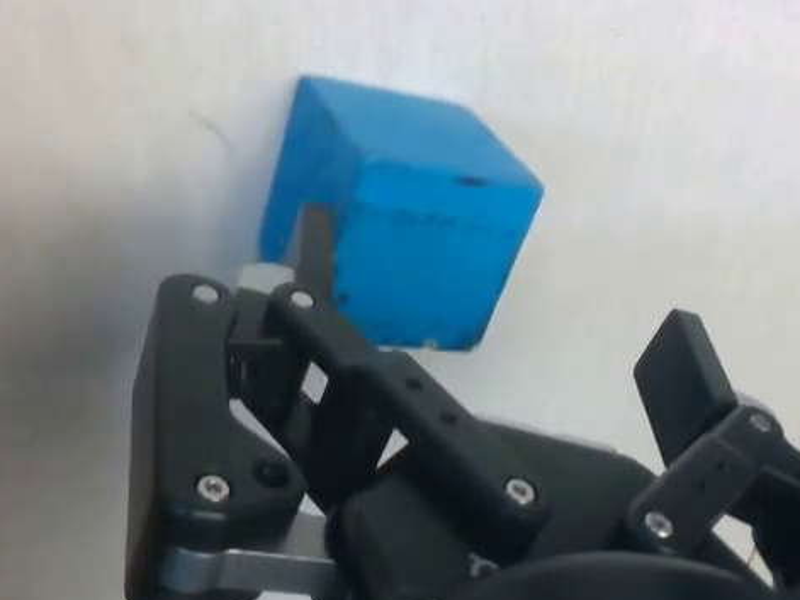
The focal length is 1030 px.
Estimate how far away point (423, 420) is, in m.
0.154
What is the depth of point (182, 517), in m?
0.138
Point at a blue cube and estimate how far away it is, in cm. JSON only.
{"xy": [430, 203], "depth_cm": 23.6}
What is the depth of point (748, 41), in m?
0.303
